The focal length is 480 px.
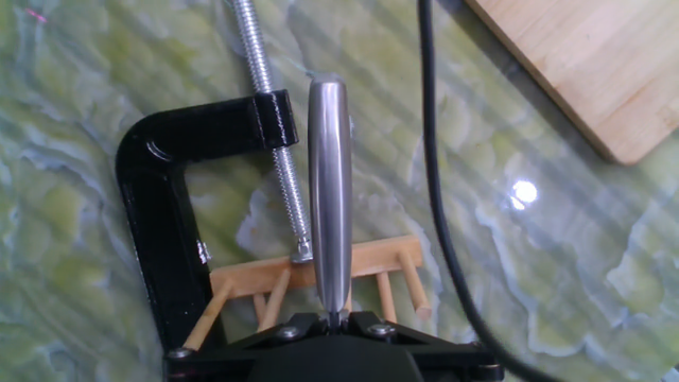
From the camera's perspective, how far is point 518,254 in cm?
35.7

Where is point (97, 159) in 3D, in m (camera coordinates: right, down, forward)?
(-0.178, -0.020, 0.350)

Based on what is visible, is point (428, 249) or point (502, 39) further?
point (428, 249)

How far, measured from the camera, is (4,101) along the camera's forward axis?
0.34 metres

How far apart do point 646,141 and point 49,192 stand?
42.3cm

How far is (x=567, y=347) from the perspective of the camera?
14.58 inches

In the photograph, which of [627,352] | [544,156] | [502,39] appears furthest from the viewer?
[627,352]

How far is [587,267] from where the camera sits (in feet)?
1.18

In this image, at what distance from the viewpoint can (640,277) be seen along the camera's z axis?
0.36 meters

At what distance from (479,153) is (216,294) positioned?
208 millimetres

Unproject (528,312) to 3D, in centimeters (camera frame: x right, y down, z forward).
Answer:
(14.1, 9.5, 36.6)

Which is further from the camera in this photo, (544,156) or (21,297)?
(21,297)

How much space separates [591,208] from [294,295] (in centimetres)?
22.8

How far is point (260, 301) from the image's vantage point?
354 mm

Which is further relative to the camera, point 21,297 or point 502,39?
point 21,297

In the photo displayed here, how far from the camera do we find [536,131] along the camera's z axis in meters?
0.34

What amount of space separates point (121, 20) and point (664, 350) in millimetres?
468

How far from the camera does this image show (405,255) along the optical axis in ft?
1.09

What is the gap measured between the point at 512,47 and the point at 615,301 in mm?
206

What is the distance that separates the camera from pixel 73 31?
0.33 metres

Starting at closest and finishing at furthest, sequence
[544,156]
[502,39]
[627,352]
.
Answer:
[502,39]
[544,156]
[627,352]

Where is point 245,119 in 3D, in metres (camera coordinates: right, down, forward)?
(-0.065, -0.045, 0.320)

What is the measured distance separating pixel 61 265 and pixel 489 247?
323 millimetres
